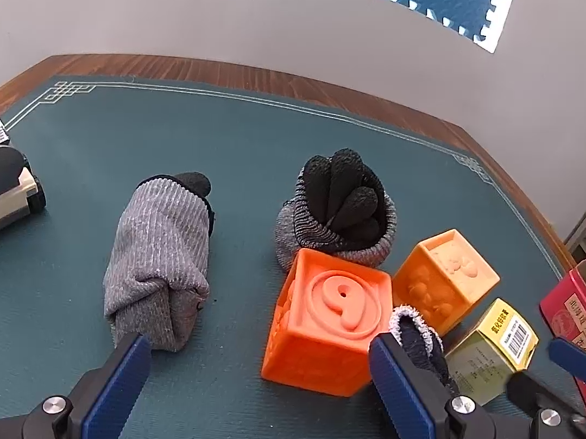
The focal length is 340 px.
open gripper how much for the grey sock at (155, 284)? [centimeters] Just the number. 5.2
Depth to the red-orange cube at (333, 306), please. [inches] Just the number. 5.9
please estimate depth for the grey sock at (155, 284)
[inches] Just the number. 5.7
